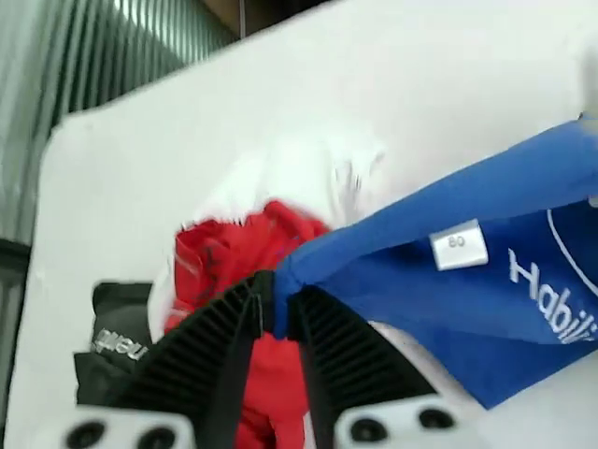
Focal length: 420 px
Input: between the red shirt at (224, 248) and point (150, 168) which is further from camera
Answer in a sentence.
Output: Checking the red shirt at (224, 248) against point (150, 168), the farther from the camera turns out to be point (150, 168).
Input: Range to point (219, 252)? Answer in a sentence.
Output: The distance between the lens and point (219, 252) is 12.1 inches.
Input: Verify: point (21, 184) has smaller depth from the camera than point (209, 210).
Output: no
Input: Camera-to-point (420, 230) range? Answer in a sentence.
Output: Seen from the camera, point (420, 230) lies at a depth of 4.9 inches.
Input: Give the depth of point (513, 85) relative to the camera. Answer in a sentence.
Output: The distance from the camera to point (513, 85) is 13.0 inches.
Input: Please compute the straight-line distance between the red shirt at (224, 248) and point (420, 230). Answer in a sentence.
Output: As the crow flies, the red shirt at (224, 248) to point (420, 230) is 8.1 inches.
Input: What distance is point (321, 126) from the camera at? Answer in a sentence.
Output: Along the camera's viewing axis, point (321, 126) is 15.4 inches out.
